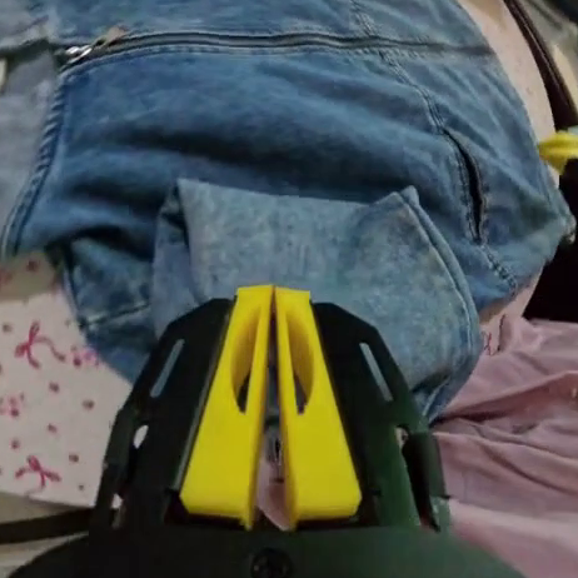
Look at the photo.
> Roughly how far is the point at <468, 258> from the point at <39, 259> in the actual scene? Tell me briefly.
Just about 37.2 centimeters.
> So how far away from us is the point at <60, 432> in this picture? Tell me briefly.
18.7 centimeters from the camera.
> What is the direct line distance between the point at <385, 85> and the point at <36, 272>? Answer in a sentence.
They're about 34.3 centimeters apart.
